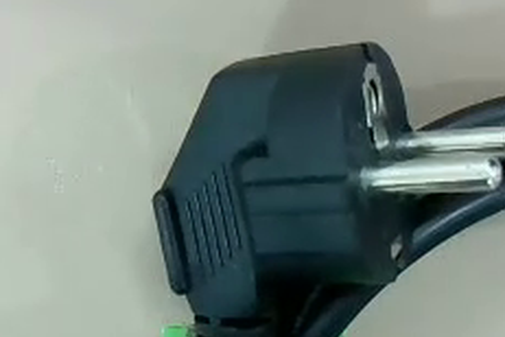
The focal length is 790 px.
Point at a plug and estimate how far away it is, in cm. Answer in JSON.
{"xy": [300, 163], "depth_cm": 10.9}
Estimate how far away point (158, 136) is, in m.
0.155
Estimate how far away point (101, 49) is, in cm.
15.0
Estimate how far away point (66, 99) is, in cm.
15.4
